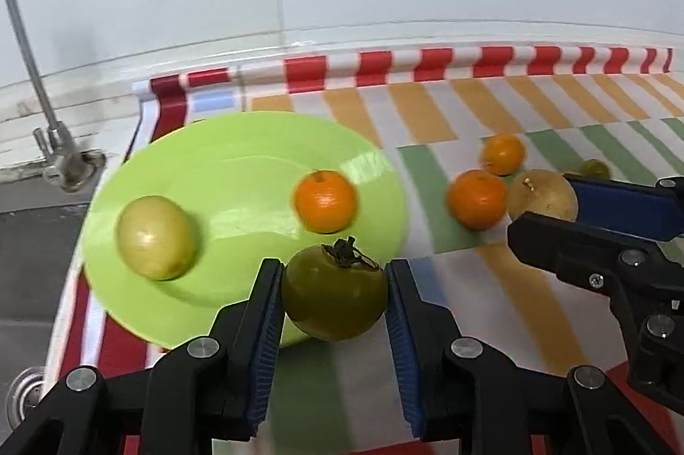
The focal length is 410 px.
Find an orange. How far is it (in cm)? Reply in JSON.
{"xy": [326, 200], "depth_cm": 24.8}
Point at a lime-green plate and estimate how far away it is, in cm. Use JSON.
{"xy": [232, 167], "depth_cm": 31.8}
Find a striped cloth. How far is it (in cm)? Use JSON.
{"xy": [507, 315], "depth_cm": 21.4}
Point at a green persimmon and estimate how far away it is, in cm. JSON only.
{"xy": [334, 292], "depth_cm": 10.3}
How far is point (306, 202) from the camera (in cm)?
25.0
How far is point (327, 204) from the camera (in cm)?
24.8
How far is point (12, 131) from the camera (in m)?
0.374
